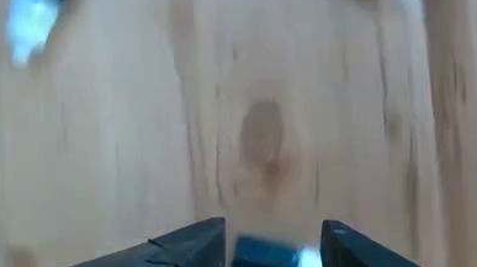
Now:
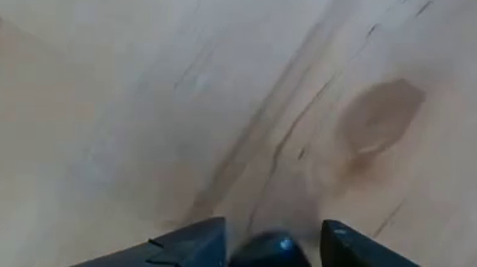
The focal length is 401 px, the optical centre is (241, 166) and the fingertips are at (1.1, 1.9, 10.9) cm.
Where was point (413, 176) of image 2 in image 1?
[311, 152]
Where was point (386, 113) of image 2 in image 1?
[264, 127]
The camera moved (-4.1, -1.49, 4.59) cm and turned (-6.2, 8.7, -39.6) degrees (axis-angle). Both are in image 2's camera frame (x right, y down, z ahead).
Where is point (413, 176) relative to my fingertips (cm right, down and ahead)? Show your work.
Match in image 1: (311, 152)
Lens distortion: small
Without the rotation = (311, 152) rotated by (6.2, -8.7, 39.6) degrees = (261, 139)
Shift in x = 261 - 413 = -152 px
Pixels from centre = 261 - 241 = 20 px
Depth = (focal length · move right - pixels from centre · move ahead) / shift = (401 · (-4.1) - 20 · 4.59) / (-152) = (-1644.1 - 91.8) / (-152) = -1735.9 / (-152) = 11.4 cm
Right of the camera = (x - centre x) · depth / focal length = (413 - 241) · 11.4 / 401 = 4.9 cm
Down from the camera = (y - centre y) · depth / focal length = (176 - 166) · 11.4 / 401 = 0.3 cm
Offset = (right, down, depth) - fingertips = (4.9, 0.3, 11.4) - (1.1, 1.9, 10.9) = (3.8, -1.6, 0.5) cm
Is that point where the fingertips would close? maybe
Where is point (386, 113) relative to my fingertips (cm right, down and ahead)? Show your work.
Match in image 1: (264, 127)
Lens distortion: small
Without the rotation = (264, 127) rotated by (6.2, -8.7, 39.6) degrees = (242, 90)
Shift in x = 242 - 386 = -144 px
Pixels from centre = 242 - 241 = 1 px
Depth = (focal length · move right - pixels from centre · move ahead) / shift = (401 · (-4.1) - 1 · 4.59) / (-144) = (-1644.1 - 4.59) / (-144) = -1648.69 / (-144) = 11.4 cm
Right of the camera = (x - centre x) · depth / focal length = (386 - 241) · 11.4 / 401 = 4.1 cm
Down from the camera = (y - centre y) · depth / focal length = (113 - 166) · 11.4 / 401 = -1.5 cm
Offset = (right, down, depth) - fingertips = (4.1, -1.5, 11.4) - (1.1, 1.9, 10.9) = (3.0, -3.4, 0.5) cm
Is that point where the fingertips would close? no
